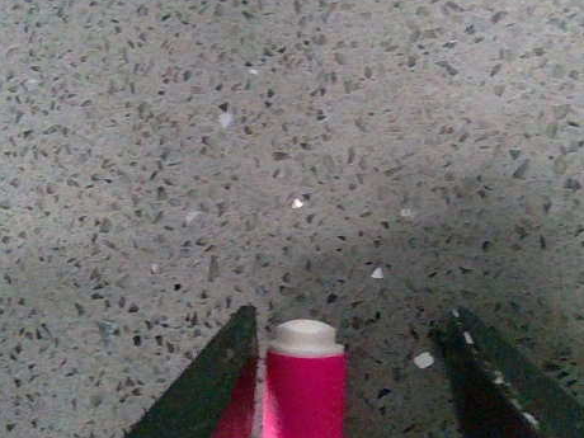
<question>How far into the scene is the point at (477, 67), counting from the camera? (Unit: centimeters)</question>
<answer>The depth is 10.6 cm.</answer>
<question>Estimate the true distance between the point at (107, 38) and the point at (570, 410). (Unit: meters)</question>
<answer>Looks like 0.124 m.</answer>
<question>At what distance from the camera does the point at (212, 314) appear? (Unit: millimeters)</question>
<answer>Somewhere near 111 mm.</answer>
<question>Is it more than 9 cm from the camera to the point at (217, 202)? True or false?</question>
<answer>True</answer>
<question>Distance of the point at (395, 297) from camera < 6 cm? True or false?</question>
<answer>False</answer>
